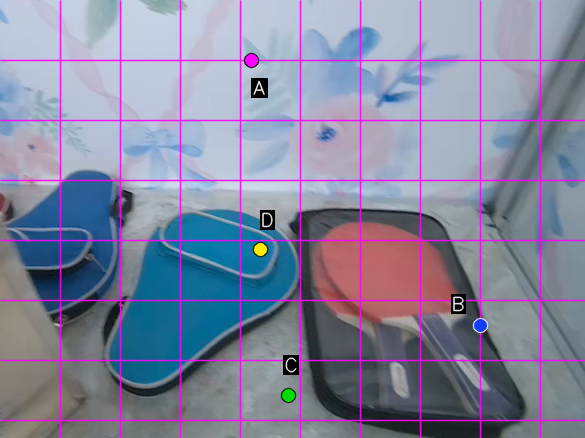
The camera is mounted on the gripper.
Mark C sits 0.445m from the camera.
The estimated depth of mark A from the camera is 0.553m.
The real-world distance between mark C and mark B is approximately 0.223m.
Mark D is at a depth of 0.554m.
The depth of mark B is 0.513m.
